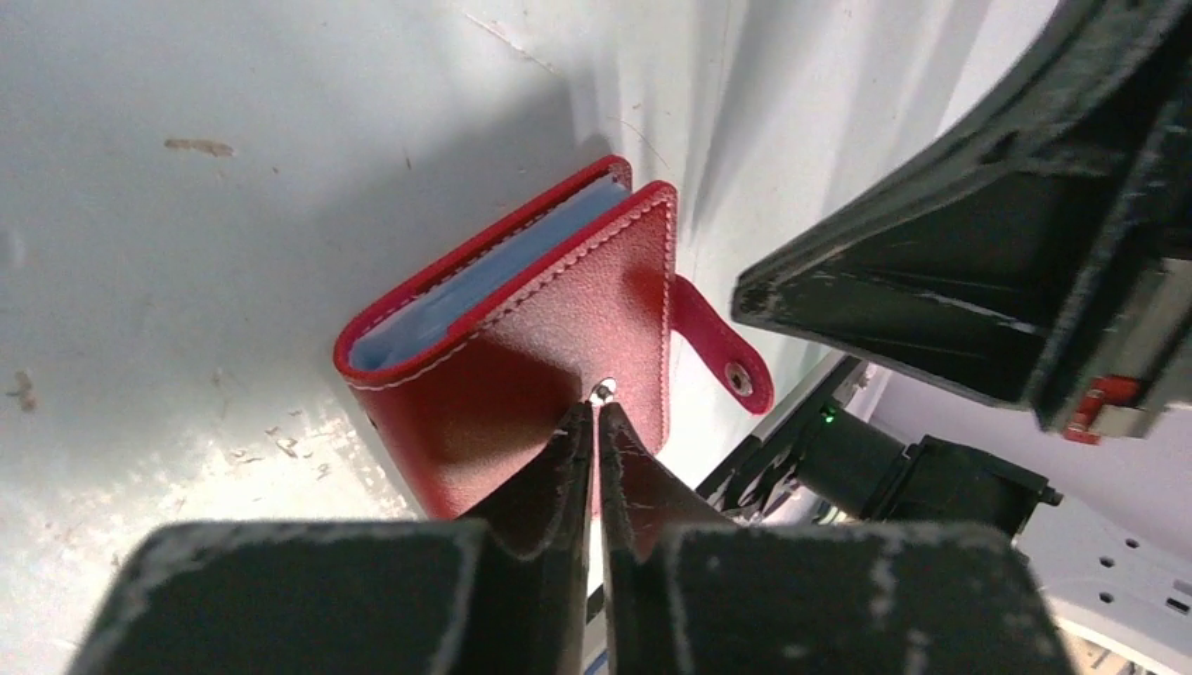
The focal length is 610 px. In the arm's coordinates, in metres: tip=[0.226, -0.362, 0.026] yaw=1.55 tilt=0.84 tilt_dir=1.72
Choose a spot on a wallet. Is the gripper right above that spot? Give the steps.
Wallet: pixel (544, 312)
Spot straight below the gripper: (537, 376)
Offset right in the image ≈ -0.010 m
Offset up in the image ≈ 0.037 m
Image right, in the arm's axes = (cos(yaw), sin(yaw)) = (cos(1.55), sin(1.55)) = (0.021, 1.000)
Image up, in the arm's axes = (-sin(yaw), cos(yaw)) = (-1.000, 0.021)
Move = offset right × image right + offset up × image up = -0.010 × (0.021, 1.000) + 0.037 × (-1.000, 0.021) = (-0.037, -0.009) m
Target = tip + move = (0.226, -0.362) + (-0.037, -0.009) = (0.189, -0.371) m
Distance to move = √((-0.037)² + (-0.009)²) = 0.038 m
Lined up (within 0.02 m)? 0.038 ≥ 0.02, so no
